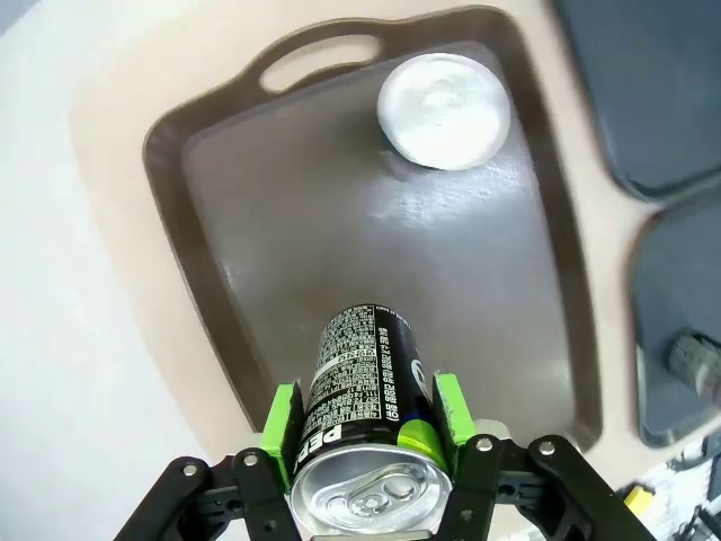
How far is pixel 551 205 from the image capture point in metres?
0.279

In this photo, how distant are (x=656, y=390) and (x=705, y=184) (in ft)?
0.688

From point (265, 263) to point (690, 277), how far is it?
383 millimetres

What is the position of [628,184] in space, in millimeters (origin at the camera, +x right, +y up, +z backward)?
(212, 87, -277)

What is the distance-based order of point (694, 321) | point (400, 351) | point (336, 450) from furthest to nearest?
point (694, 321), point (400, 351), point (336, 450)

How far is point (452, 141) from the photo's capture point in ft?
0.539

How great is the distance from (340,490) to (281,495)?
0.086 feet

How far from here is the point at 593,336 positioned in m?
0.291

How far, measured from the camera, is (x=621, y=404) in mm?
338

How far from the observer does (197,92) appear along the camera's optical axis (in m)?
0.265

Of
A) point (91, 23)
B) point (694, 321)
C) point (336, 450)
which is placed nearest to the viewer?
point (336, 450)

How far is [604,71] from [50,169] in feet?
1.584

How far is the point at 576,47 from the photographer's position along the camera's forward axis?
9.80 inches

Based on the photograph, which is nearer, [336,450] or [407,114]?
[336,450]

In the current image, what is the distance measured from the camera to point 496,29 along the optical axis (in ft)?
0.782

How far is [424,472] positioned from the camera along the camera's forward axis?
0.106 metres

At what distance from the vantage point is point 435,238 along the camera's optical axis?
0.293m

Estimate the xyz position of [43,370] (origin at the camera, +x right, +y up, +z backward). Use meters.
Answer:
(-0.349, -0.085, -0.334)

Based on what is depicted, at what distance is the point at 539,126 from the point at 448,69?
136 mm

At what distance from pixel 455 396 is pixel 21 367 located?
469 millimetres

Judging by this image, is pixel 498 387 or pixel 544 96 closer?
pixel 544 96

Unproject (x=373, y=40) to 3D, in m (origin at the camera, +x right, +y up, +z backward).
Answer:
(0.004, 0.175, -0.247)
